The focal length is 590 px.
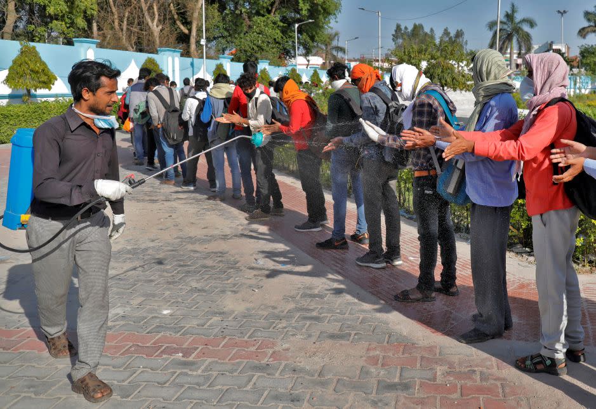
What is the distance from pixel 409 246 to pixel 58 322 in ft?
13.9

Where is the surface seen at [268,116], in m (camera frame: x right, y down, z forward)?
(-0.42, -1.23, 8.27)

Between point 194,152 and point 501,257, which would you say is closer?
point 501,257

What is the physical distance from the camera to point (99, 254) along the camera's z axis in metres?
3.78

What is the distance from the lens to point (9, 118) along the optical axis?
18703mm

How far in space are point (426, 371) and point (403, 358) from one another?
239mm

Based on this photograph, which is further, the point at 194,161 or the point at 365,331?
the point at 194,161

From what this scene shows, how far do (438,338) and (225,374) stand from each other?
1.62 meters

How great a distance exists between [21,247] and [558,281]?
630 centimetres

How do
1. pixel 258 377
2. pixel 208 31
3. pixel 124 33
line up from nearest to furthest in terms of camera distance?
1. pixel 258 377
2. pixel 124 33
3. pixel 208 31

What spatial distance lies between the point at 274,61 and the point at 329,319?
143 feet

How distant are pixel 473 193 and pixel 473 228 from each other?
297 millimetres

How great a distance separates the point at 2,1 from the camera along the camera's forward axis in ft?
105

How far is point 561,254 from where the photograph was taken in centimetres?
367

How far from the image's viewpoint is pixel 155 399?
12.1 feet

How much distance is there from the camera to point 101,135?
12.6ft

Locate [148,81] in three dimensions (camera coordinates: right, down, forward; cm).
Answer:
(-292, -240, 1155)

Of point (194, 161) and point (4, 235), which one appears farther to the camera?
point (194, 161)

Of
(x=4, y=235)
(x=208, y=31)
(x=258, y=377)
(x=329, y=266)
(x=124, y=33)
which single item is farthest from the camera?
(x=208, y=31)

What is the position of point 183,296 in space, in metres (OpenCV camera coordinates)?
(-1.07, 0.87, 5.54)

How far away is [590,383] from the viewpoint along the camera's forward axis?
3691 millimetres

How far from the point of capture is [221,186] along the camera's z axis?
10.1 m

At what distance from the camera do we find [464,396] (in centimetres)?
361
